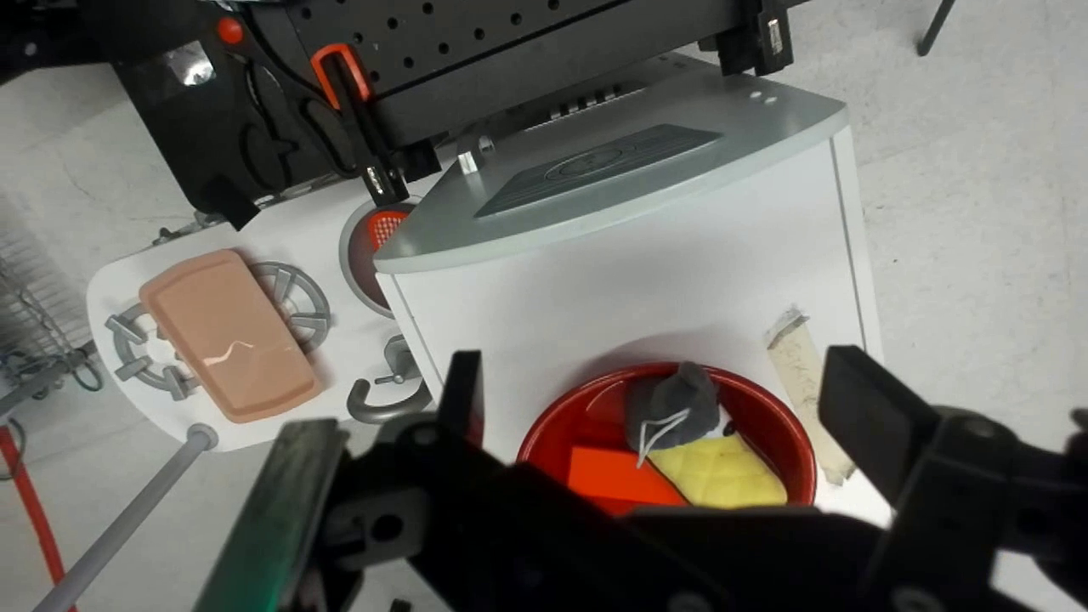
The estimated length of the pink tray @ (230, 331) is 23 centimetres.
The pink tray @ (230, 331) is at a depth of 79 centimetres.
Between the bear plush toy @ (679, 403) and the white counter @ (306, 234), the one more in the foreground is the bear plush toy.
The vector from the bear plush toy @ (679, 403) to the white counter @ (306, 234) has a length of 60 centimetres.
